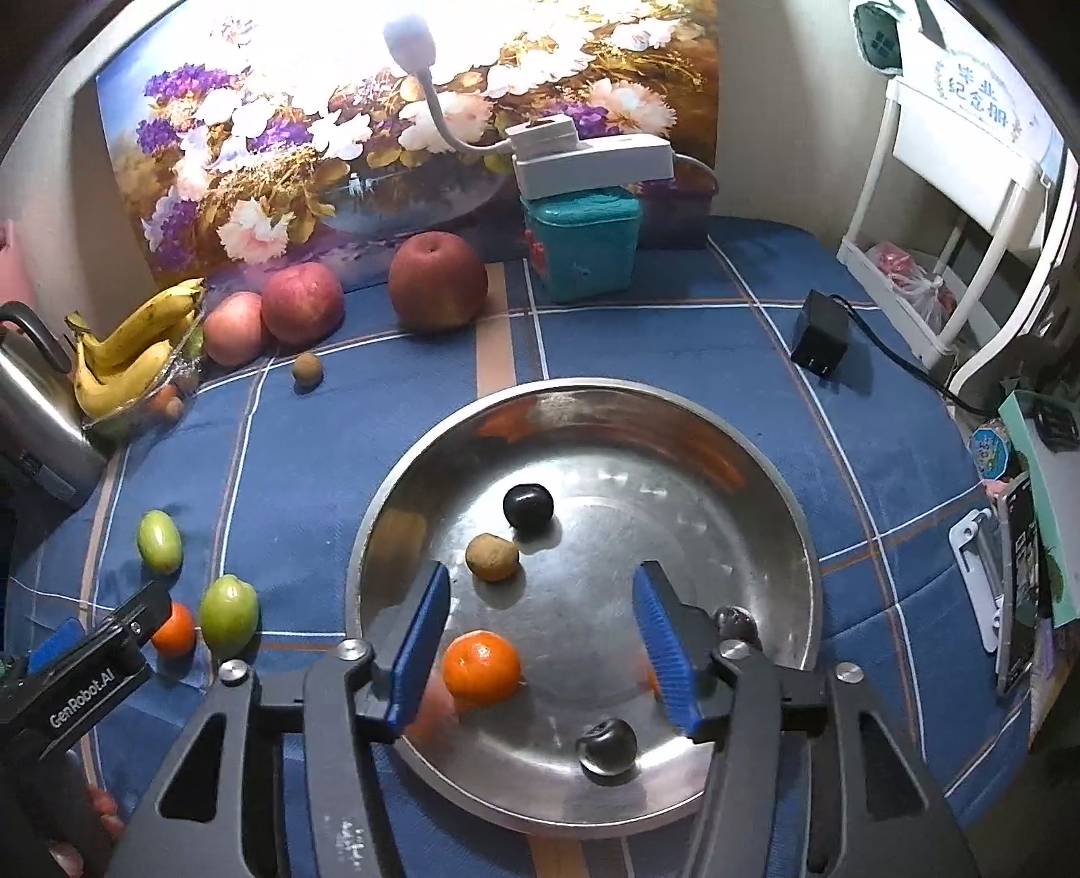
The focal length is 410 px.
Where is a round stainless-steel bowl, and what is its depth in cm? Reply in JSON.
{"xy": [646, 477], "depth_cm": 23.1}
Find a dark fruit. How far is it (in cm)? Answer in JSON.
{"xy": [526, 504], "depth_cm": 20.8}
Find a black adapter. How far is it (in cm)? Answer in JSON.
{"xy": [819, 346], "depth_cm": 24.8}
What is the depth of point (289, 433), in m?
0.263
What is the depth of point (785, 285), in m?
0.325
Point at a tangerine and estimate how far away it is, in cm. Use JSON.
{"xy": [481, 666], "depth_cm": 16.0}
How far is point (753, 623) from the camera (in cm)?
17.0
